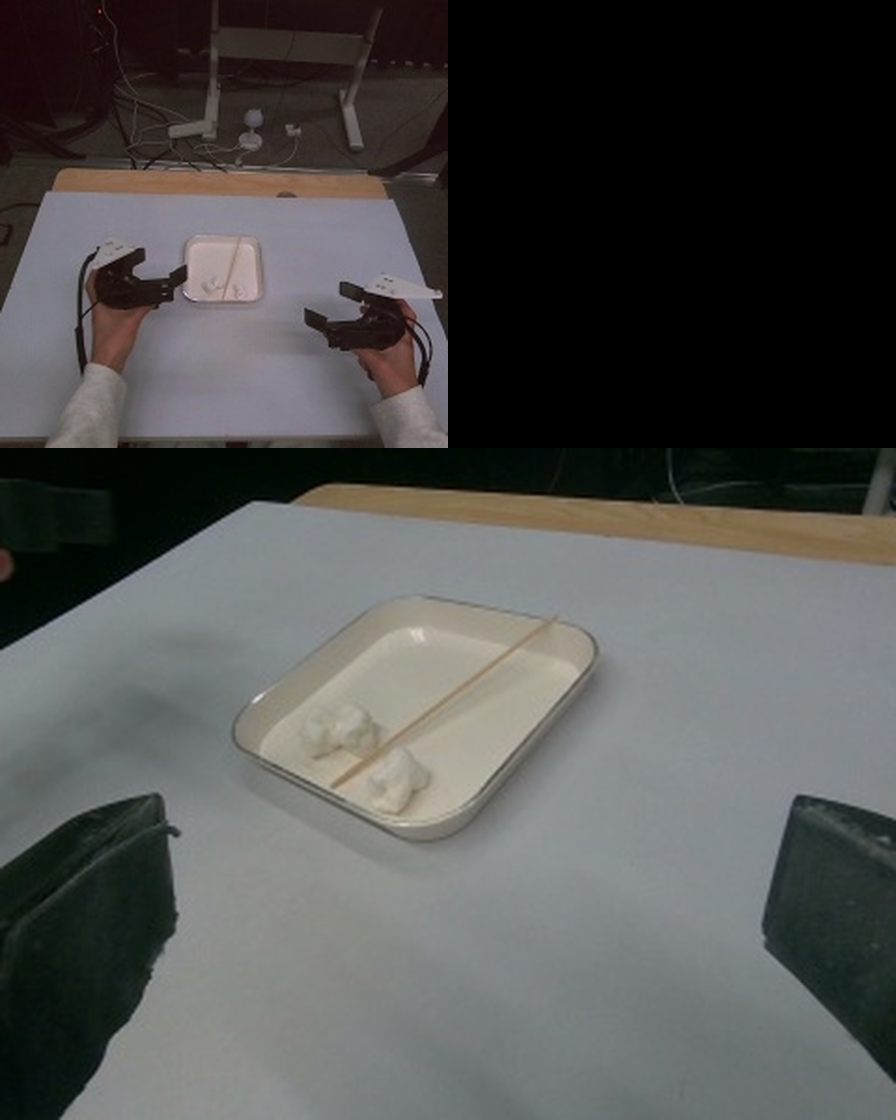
<question>Please compute the straight-line distance between the lumps at (336, 724) and the spot at pixel (628, 894). Measure in cm. Tell me briefly.</question>
<answer>Roughly 15.5 cm in a straight line.</answer>
<question>How far back is the lumps at (336, 724) relative to the tray at (429, 826), as seen by the camera? Measure in cm. Tell me briefly.</question>
<answer>About 5.5 cm.</answer>
<question>Judging from the image, how far is the spot at pixel (695, 922) from the stick at (449, 698)? Measure in cm. Tell me briefly.</question>
<answer>About 16.3 cm apart.</answer>
<question>What's the camera's distance to the spot at pixel (62, 1068)? Measure in cm. Tell me briefly.</question>
<answer>Depth: 6.0 cm.</answer>
<question>Is it the spot at pixel (331, 648) or the spot at pixel (200, 812) that's farther from the camera? Tell me briefly.</question>
<answer>The spot at pixel (331, 648), by depth.</answer>
